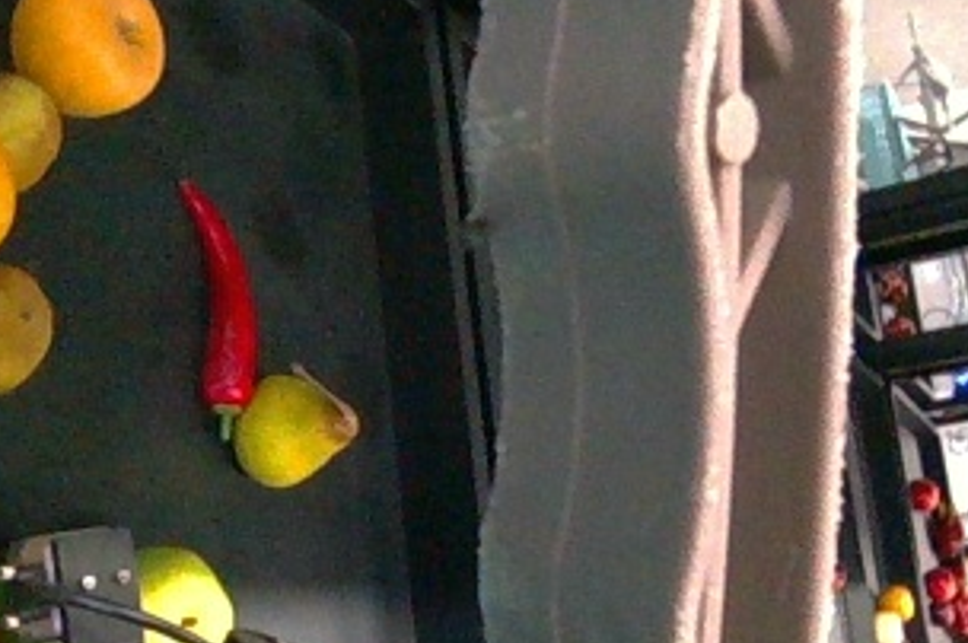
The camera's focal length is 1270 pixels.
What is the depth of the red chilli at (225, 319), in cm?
81.6
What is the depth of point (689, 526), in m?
0.060
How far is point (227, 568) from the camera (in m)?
0.776
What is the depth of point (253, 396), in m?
0.797
